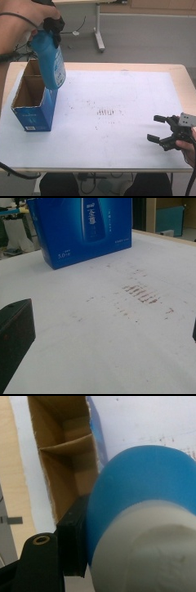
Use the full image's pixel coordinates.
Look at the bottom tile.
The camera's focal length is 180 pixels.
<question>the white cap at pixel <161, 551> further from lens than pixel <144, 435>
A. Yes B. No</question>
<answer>B</answer>
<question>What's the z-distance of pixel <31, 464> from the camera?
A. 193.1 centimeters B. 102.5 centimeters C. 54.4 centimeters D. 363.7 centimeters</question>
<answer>C</answer>
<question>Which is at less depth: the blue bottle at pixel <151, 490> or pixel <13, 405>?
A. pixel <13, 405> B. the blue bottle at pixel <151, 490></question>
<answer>B</answer>
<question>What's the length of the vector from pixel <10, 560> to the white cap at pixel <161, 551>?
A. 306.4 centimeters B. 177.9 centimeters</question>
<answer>B</answer>
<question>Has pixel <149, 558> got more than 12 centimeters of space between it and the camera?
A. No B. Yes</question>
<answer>A</answer>
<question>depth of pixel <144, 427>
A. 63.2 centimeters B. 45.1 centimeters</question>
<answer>B</answer>
